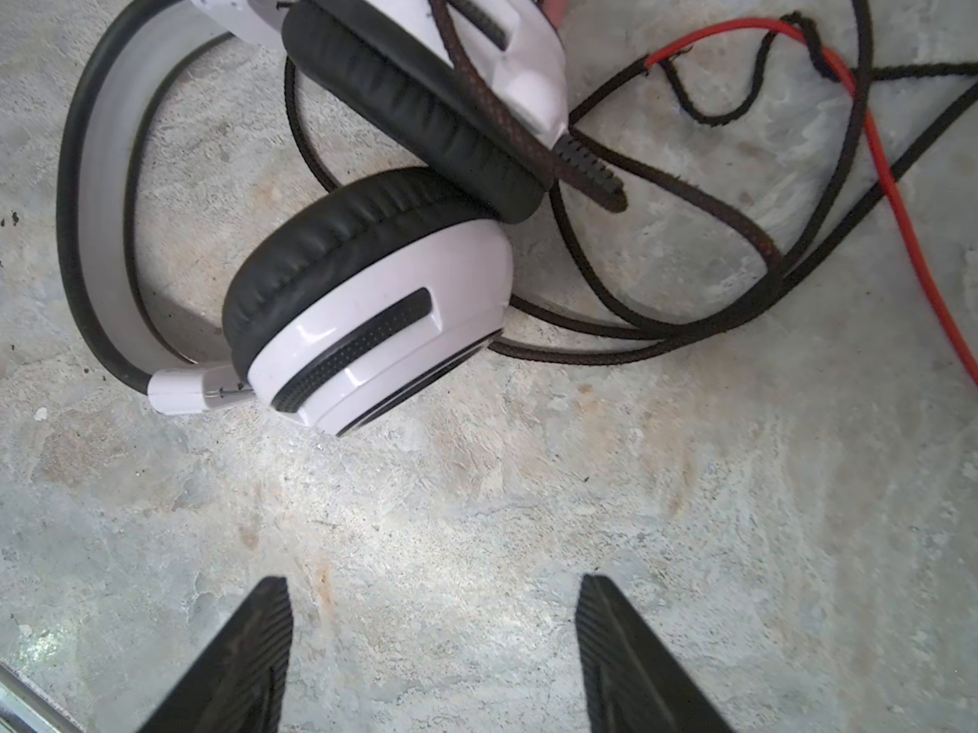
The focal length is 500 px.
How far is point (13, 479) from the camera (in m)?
0.281
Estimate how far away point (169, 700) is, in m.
0.066
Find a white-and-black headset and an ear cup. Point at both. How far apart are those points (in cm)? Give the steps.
White-and-black headset: pixel (369, 297), depth ≈ 13.8 cm
Ear cup: pixel (389, 210), depth ≈ 14.6 cm
Offset in the image plane ≈ 2.4 cm
Depth offset = 14.6 − 13.8 = 0.8 cm
Straight-line distance = √(offset in the image plane² + depth offset²) = √(2.4² + 0.8²) = 2.5 cm
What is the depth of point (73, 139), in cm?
23.3
